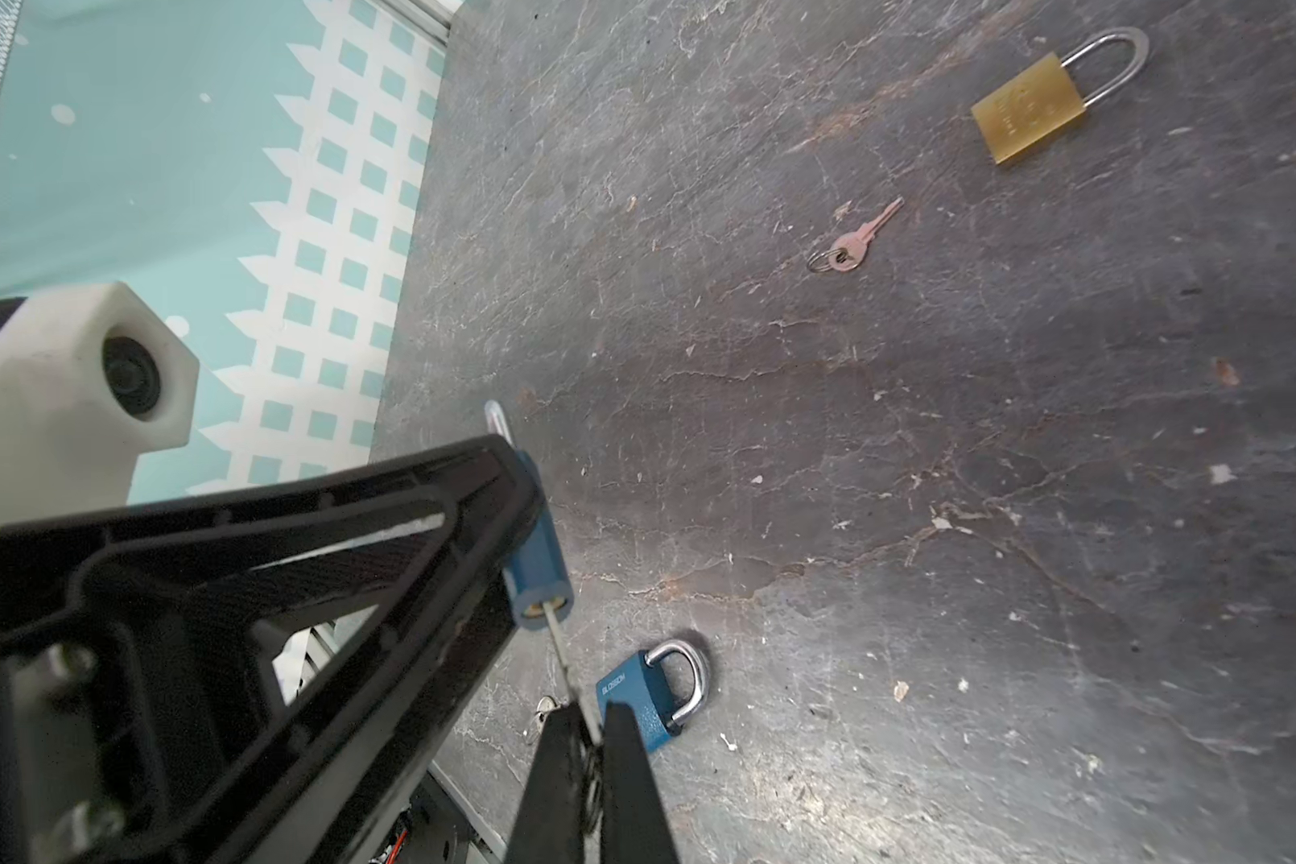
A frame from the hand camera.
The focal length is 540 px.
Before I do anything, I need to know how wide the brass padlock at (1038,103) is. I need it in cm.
2.3
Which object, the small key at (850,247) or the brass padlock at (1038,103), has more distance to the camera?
small key
